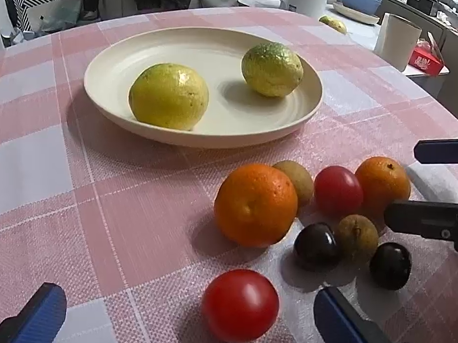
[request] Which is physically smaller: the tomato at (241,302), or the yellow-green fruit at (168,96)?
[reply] The tomato.
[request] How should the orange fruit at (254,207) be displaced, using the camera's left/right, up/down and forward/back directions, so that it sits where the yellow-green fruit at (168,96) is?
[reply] Left 1.6 inches; up 2.5 inches; forward 1.4 inches.
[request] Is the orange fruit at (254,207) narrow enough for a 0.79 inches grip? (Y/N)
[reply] N.
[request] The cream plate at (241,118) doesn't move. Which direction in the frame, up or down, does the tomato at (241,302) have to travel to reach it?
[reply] Up.
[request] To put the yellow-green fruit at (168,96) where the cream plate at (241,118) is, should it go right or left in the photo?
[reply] Right.
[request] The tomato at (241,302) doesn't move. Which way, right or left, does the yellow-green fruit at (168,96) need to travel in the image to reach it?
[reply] Right.
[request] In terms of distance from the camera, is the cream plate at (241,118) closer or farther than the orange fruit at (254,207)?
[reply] Farther.
